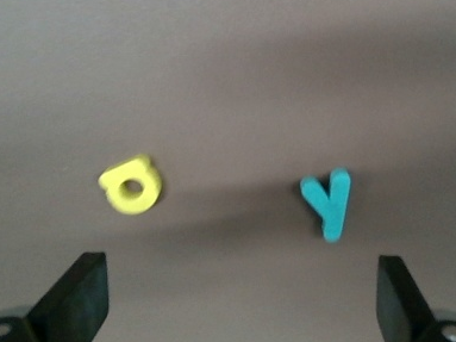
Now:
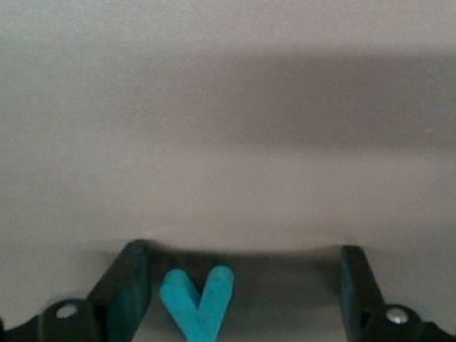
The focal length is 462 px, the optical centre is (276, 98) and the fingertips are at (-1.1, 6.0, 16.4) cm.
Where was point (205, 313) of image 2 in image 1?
[334, 201]
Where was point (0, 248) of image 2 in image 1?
[186, 185]
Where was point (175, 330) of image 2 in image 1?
[316, 217]
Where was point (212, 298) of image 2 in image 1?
[337, 190]
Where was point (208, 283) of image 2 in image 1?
[332, 180]
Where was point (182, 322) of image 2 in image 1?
[320, 210]
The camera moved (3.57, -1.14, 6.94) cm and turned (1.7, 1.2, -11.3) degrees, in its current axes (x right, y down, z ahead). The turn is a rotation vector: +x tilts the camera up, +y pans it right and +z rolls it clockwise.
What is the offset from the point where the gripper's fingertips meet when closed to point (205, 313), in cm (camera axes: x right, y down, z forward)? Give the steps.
Same point in image 1: (334, 201)
Lens distortion: small
Without the rotation = (334, 201) rotated by (-1.7, -1.2, 11.3) degrees = (302, 224)
Shift in x = 302 - 205 = 97 px
Pixels from centre = 302 - 276 = 26 px
Depth = (focal length * move right - pixels from centre * move ahead) / shift = (462 * 3.57 - 26 * 6.94) / 97 = (1649.34 - 180.44) / 97 = 1468.9 / 97 = 15.1 cm
Right of the camera = (x - centre x) * depth / focal length = (205 - 276) * 15.1 / 462 = -2.3 cm
Down from the camera = (y - centre y) * depth / focal length = (313 - 98) * 15.1 / 462 = 7.0 cm
Offset = (right, down, depth) - fingertips = (-2.3, 7.0, 15.1) - (-1.1, 6.0, 16.4) = (-1.2, 1.0, -1.3) cm
Between the fingers? maybe
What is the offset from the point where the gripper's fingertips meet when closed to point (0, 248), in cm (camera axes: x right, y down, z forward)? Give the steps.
Same point in image 1: (186, 185)
Lens distortion: small
Without the rotation = (186, 185) rotated by (-1.7, -1.2, 11.3) degrees = (159, 179)
Shift in x = 159 - 0 = 159 px
Pixels from centre = 159 - 276 = -117 px
Depth = (focal length * move right - pixels from centre * move ahead) / shift = (462 * 3.57 - (-117) * 6.94) / 159 = (1649.34 - (-811.98)) / 159 = 2461.32 / 159 = 15.5 cm
Right of the camera ~ -9.4 cm
Down from the camera ~ 5.1 cm
Offset = (right, down, depth) - fingertips = (-9.4, 5.1, 15.5) - (-1.1, 6.0, 16.4) = (-8.3, -0.9, -0.9) cm
Between the fingers? no
